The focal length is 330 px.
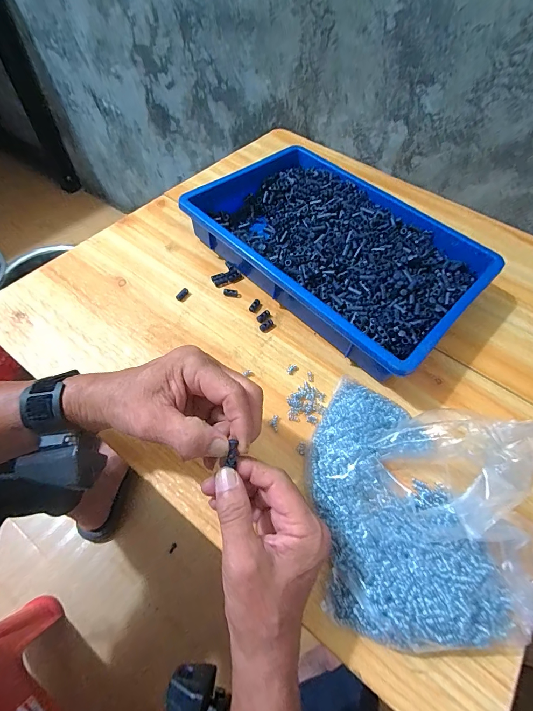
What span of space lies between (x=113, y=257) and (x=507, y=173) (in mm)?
610

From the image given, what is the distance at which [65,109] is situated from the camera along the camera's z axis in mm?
1124

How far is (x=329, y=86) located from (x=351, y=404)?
1.883ft

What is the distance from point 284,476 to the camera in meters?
0.244

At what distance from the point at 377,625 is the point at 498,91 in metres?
0.651

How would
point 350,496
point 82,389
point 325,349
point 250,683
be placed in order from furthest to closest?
point 325,349
point 350,496
point 82,389
point 250,683

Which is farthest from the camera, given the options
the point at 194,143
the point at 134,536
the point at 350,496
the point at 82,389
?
the point at 194,143

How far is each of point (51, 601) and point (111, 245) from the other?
72.0cm

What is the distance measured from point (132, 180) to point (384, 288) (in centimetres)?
110.1

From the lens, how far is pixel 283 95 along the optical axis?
64.9 cm

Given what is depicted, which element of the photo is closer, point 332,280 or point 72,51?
point 332,280

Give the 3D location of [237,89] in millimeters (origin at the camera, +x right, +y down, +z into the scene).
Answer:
(-60, -557, 694)

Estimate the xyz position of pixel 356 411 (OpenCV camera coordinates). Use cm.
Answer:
(9.2, 5.8, 34.0)

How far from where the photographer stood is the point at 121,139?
41.05 inches

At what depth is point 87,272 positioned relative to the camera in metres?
0.452

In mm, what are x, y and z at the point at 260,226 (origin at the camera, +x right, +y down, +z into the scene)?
(-9, -196, 505)

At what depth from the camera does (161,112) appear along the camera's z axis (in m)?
0.876

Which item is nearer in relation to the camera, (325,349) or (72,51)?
(325,349)

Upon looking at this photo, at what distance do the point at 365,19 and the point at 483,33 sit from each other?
167 millimetres

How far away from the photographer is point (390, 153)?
0.599 metres

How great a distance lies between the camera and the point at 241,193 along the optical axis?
50.4cm

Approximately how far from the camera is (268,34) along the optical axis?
58.3 cm

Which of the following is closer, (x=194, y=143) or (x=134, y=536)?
(x=134, y=536)
